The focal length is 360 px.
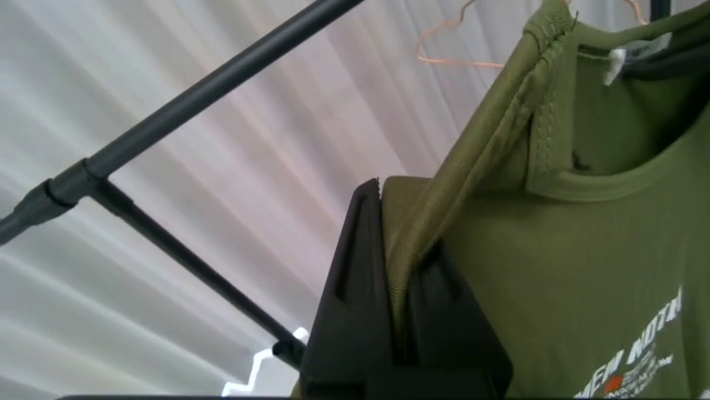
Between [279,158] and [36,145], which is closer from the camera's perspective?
[36,145]

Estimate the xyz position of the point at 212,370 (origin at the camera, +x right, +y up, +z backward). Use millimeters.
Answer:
(-533, -650, -1373)

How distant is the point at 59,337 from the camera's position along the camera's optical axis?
42.49 inches

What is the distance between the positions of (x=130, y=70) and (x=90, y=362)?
0.968m

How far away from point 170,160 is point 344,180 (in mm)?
507

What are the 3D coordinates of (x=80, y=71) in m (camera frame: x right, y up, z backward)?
(-0.582, 0.279, -0.766)

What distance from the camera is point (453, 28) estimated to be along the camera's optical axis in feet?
3.290

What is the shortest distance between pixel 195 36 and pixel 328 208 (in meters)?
0.622

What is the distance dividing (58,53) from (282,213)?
66.5 cm

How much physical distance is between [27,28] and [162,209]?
1.609 feet

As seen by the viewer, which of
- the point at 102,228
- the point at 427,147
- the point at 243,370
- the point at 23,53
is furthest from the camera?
the point at 243,370

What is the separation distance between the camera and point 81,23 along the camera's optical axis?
72.7cm

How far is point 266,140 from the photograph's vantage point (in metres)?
1.019

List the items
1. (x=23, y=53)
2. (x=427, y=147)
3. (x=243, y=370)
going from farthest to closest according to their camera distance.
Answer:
1. (x=243, y=370)
2. (x=427, y=147)
3. (x=23, y=53)

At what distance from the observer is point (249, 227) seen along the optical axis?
1.142 m

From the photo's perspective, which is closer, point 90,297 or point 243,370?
point 90,297

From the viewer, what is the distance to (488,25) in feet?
3.375

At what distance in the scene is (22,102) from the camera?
0.757 metres

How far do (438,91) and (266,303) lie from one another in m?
0.923

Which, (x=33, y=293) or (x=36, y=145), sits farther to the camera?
(x=33, y=293)

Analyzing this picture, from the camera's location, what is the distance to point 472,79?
1.097 meters

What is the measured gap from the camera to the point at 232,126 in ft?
3.179

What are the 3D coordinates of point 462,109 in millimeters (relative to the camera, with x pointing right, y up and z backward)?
(351, 291, -1138)
